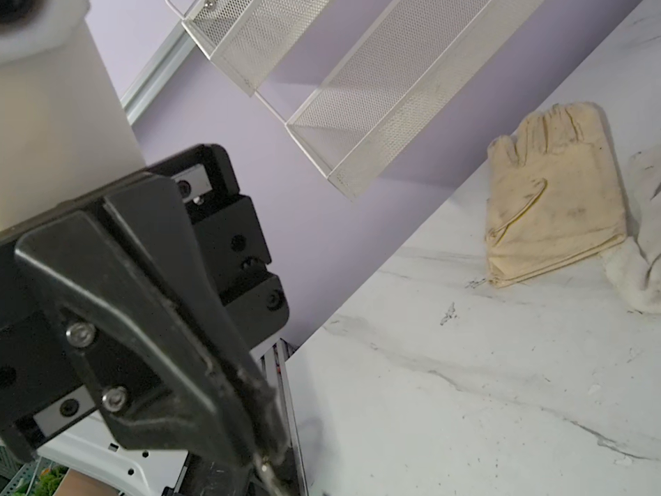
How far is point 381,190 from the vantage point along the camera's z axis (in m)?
0.702

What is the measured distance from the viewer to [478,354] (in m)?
0.476

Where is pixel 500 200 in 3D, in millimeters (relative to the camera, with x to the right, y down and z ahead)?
(197, -52, 576)

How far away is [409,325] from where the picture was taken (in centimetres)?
57.3

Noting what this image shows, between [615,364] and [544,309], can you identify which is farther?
[544,309]

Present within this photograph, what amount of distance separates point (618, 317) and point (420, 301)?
0.730 ft

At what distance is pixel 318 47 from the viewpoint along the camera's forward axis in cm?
60.7

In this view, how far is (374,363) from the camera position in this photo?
1.890 feet

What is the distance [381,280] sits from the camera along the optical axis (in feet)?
2.211

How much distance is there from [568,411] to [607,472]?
0.051 meters

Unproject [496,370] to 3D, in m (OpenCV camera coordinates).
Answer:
(0.151, 0.107, 0.450)

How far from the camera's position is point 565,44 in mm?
677

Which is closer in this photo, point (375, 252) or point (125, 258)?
point (125, 258)

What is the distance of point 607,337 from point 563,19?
0.452 metres

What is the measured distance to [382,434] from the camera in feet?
1.634

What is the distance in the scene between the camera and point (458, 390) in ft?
1.525

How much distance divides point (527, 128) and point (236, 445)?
2.067 feet

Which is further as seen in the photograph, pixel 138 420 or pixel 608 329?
pixel 608 329

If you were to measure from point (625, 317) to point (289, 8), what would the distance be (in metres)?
0.394

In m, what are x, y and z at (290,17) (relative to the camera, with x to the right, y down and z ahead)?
(-0.043, -0.217, 0.475)

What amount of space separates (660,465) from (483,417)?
0.133 metres

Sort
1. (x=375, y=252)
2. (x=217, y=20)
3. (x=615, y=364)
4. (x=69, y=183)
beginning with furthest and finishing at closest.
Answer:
(x=375, y=252) > (x=217, y=20) > (x=615, y=364) > (x=69, y=183)

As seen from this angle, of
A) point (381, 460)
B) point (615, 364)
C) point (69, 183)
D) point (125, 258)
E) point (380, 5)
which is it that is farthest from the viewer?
point (380, 5)
